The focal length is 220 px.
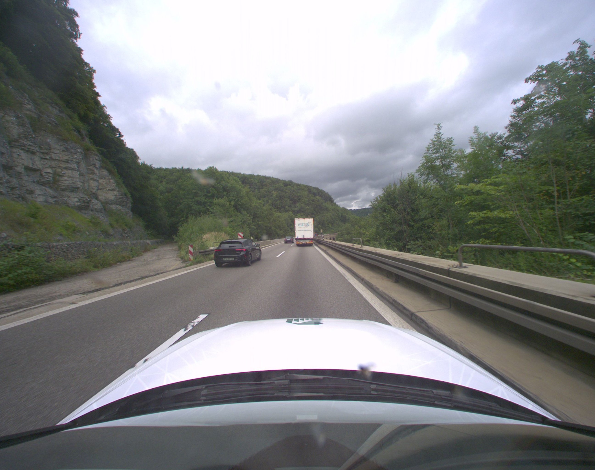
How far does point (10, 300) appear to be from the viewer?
22.0 ft

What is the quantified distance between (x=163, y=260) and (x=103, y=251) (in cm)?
394

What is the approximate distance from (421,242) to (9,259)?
1984cm

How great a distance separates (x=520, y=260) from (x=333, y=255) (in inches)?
373

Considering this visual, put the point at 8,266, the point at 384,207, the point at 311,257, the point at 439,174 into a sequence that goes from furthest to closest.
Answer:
the point at 384,207 → the point at 311,257 → the point at 439,174 → the point at 8,266

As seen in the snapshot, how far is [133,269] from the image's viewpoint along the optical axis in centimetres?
1330

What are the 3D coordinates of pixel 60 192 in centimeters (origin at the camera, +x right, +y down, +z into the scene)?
(-3080, -543, 2962)

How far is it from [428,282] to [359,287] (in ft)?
7.95

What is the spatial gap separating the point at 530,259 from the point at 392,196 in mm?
11866

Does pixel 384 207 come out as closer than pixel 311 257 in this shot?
No

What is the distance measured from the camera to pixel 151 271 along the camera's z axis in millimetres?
11779

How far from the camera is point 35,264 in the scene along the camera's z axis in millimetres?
9185

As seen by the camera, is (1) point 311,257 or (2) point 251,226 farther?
(2) point 251,226

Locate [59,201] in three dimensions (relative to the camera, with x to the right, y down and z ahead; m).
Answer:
(-28.18, -3.90, 26.92)

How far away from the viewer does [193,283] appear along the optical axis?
25.5 ft

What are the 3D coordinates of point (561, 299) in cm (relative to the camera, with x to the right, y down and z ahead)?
(258, 62, 213)

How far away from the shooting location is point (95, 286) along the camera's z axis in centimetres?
816

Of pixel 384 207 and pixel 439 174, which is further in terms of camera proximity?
pixel 384 207

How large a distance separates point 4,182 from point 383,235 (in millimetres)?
30586

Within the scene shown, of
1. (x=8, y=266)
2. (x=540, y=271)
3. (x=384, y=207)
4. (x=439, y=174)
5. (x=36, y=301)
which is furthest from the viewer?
(x=384, y=207)

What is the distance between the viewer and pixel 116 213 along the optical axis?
46847 millimetres

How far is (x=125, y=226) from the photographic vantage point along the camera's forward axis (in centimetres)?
4519

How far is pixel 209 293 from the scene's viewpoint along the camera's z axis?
20.6ft
